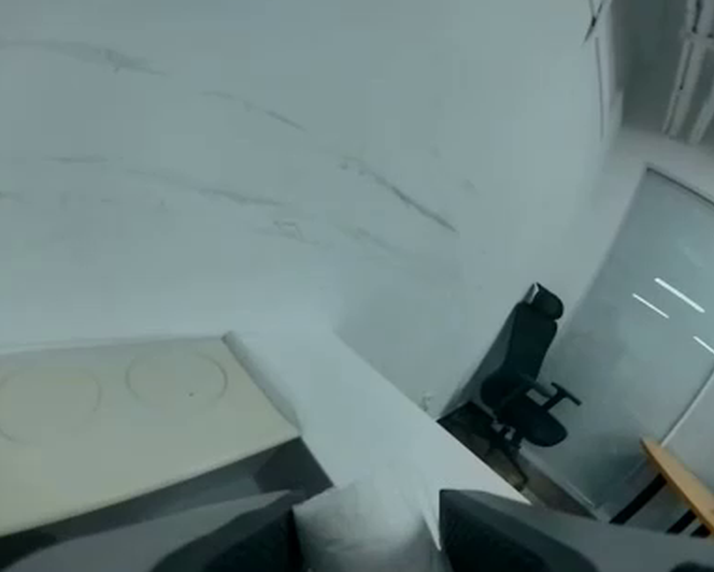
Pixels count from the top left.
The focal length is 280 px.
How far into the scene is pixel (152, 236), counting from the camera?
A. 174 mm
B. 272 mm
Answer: B.
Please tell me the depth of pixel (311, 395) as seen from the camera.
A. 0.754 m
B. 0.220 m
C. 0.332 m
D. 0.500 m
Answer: C.
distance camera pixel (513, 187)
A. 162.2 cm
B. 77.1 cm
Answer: B.
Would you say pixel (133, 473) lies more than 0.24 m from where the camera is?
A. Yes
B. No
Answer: B.
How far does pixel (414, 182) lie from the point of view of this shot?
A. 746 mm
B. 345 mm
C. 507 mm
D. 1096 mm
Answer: C.
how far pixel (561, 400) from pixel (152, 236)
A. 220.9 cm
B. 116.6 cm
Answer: A.
